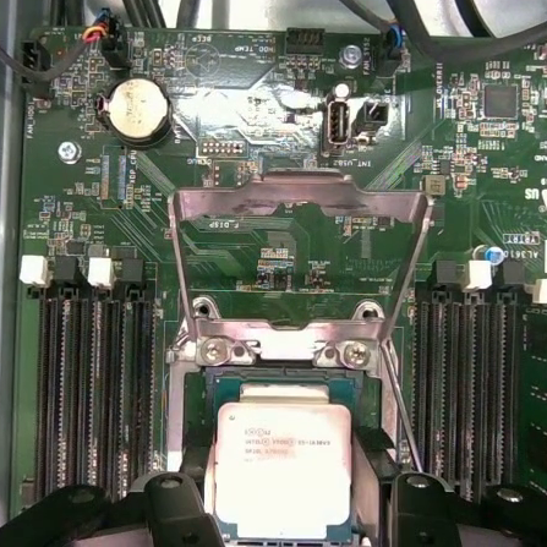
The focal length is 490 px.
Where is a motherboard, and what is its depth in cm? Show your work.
Location: (520, 317)
Edge pixels: (329, 446), (350, 34)
Apparent size = √((350 - 329)² + (446 - 34)²) = 413 px
Actual size ≈ 13.7 cm
Depth = focal length · actual size / apparent size = 490 · 13.7 / 413 = 16.3 cm
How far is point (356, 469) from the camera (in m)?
0.142
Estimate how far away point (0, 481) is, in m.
0.159
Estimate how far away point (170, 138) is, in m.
0.165
